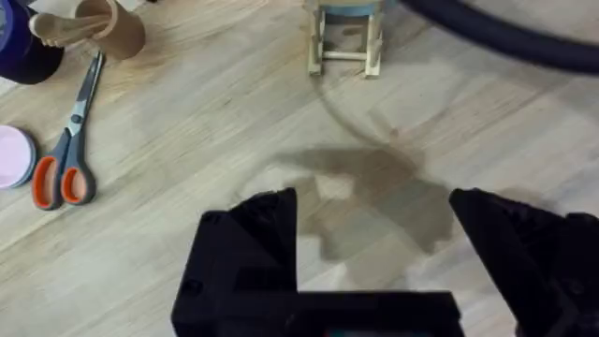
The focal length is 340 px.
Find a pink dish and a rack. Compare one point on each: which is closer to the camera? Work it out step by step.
Pink dish: at (14, 155), depth ~ 43.5 cm
Rack: at (372, 56), depth ~ 39.3 cm
Depths: 39.3 < 43.5
Closer to the camera: rack
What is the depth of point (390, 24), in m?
0.41
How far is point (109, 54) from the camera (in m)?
0.43
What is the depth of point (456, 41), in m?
0.40
